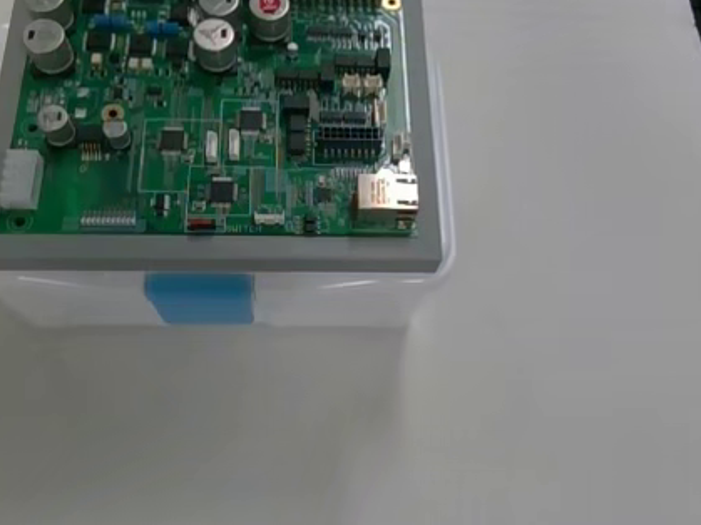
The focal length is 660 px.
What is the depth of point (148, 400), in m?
0.39
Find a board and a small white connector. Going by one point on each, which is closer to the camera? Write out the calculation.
Board: pixel (362, 121), depth ≈ 29.3 cm
Small white connector: pixel (20, 179), depth ≈ 26.2 cm
Depths: 26.2 < 29.3
Closer to the camera: small white connector
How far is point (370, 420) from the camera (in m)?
0.39
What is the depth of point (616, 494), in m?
0.39
